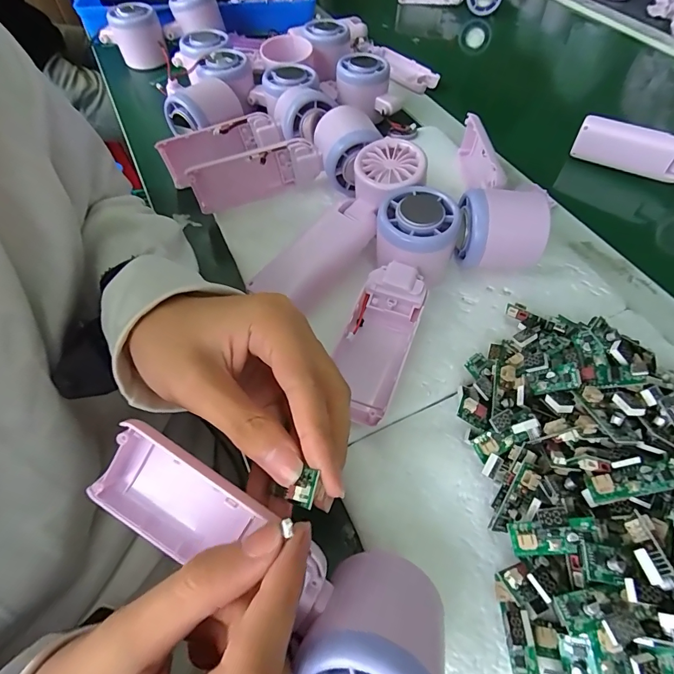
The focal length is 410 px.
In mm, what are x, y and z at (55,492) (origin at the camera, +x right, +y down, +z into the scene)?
(-165, 91, 250)

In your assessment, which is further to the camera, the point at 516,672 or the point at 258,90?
the point at 258,90

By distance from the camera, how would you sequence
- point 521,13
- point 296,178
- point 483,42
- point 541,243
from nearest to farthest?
1. point 541,243
2. point 296,178
3. point 483,42
4. point 521,13

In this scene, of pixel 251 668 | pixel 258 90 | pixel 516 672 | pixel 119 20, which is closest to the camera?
pixel 251 668

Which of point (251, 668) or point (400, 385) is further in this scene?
point (400, 385)

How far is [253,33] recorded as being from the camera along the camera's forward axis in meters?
0.535

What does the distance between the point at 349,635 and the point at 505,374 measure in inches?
6.22

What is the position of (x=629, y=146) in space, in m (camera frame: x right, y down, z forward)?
(0.283, -0.184, 0.374)

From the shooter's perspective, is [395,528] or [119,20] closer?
[395,528]

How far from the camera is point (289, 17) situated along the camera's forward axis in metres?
0.530

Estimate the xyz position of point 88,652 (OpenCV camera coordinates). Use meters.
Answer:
(-0.083, 0.106, 0.144)

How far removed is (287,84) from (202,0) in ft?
0.750

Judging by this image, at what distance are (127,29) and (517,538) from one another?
64.1cm

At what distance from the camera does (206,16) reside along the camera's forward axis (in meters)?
0.497

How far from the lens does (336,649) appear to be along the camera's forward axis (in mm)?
143

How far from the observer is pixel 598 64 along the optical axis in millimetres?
709

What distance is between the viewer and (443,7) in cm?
63.7

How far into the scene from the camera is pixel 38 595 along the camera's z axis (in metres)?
0.249

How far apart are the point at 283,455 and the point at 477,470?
4.66 inches

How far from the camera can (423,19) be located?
0.657 meters

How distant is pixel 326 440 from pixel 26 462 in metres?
0.183

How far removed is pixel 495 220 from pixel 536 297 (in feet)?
0.220

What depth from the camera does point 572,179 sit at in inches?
16.93
